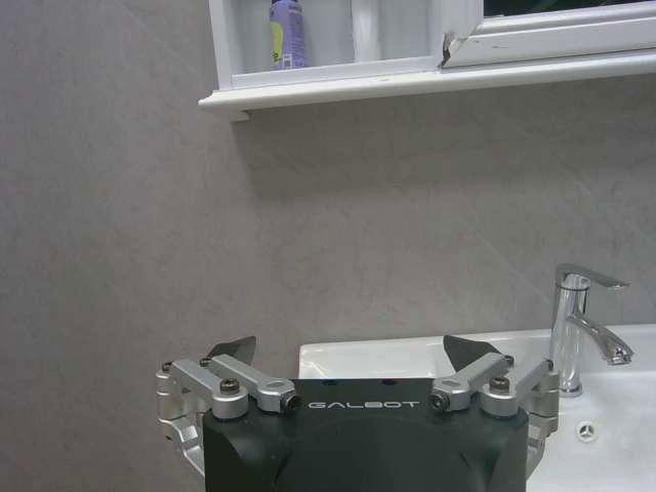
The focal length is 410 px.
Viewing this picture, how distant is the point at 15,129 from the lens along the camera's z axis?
0.640 meters

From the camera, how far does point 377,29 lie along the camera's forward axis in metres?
0.575

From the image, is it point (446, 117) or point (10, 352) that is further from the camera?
point (10, 352)

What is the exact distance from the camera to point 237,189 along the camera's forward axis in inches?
25.21

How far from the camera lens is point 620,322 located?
65.1 centimetres

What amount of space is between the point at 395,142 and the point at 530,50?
0.207 meters

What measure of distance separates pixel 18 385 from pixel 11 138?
1.458 ft

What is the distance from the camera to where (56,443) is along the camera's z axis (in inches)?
30.07

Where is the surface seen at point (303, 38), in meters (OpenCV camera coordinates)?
(-0.036, -0.289, 0.546)

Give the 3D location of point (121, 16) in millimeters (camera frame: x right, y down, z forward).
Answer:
(-312, -350, 598)

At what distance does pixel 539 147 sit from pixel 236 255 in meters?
0.497

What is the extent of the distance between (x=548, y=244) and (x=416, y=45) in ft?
1.186

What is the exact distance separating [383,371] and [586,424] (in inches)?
11.23

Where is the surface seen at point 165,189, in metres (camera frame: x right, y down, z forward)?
(-0.265, -0.101, 0.649)

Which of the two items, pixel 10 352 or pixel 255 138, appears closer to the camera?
pixel 255 138

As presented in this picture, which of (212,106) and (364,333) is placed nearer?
(212,106)

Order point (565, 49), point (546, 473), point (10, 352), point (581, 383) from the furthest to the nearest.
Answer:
1. point (10, 352)
2. point (581, 383)
3. point (546, 473)
4. point (565, 49)

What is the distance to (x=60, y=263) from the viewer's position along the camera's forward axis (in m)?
0.686

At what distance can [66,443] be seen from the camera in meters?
0.763

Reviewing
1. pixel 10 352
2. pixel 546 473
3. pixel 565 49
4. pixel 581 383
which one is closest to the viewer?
pixel 565 49

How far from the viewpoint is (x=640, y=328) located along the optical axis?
0.637 m

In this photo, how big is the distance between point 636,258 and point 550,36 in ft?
1.243

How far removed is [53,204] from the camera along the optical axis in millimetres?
664
